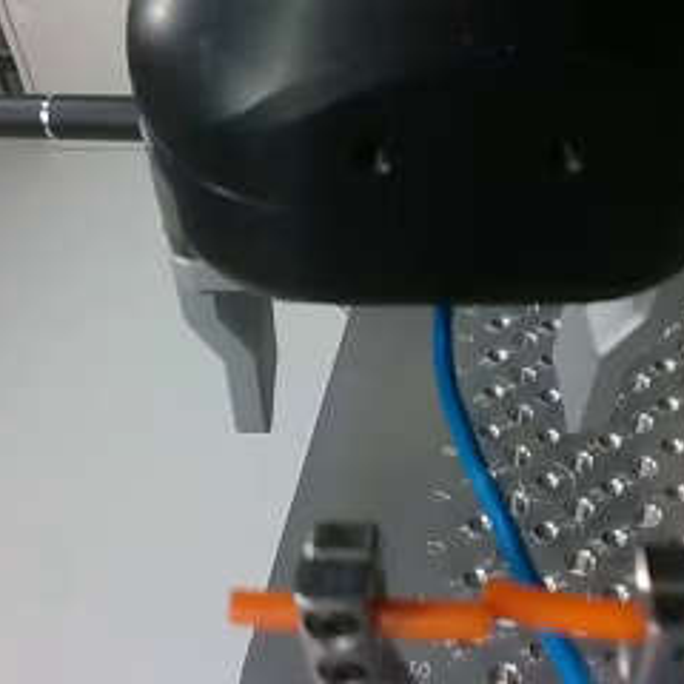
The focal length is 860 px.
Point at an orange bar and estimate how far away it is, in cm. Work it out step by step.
Pixel: (579, 617)
Endpoints: (482, 598), (645, 627)
Size in the image = √((645 − 482)² + (627 − 598)²) = 166 px
True size ≈ 1.3 cm
Distance from the camera = focal length × true size ÷ size in the image = 860 × 1.3 ÷ 166 = 6.7 cm
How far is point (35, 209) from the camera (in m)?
1.777
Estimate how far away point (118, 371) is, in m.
1.388
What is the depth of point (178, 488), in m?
1.192
